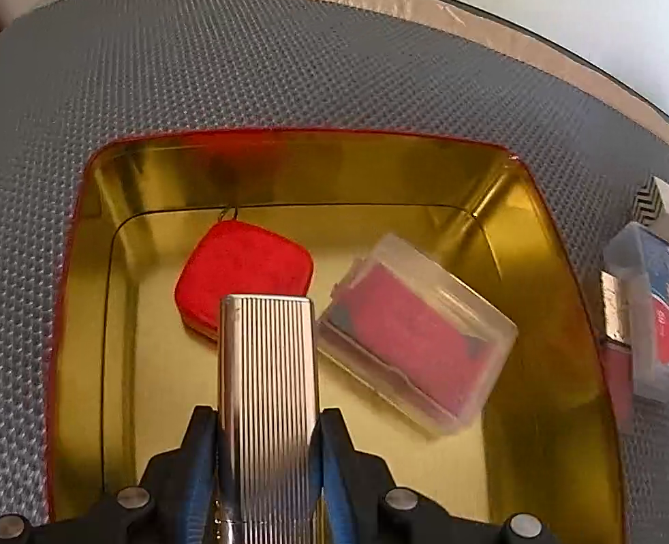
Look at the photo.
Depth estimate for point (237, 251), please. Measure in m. 0.157 meters
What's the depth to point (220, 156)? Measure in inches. 6.1 inches
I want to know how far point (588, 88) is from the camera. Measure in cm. 31.6 centimeters
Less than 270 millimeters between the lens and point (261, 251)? yes
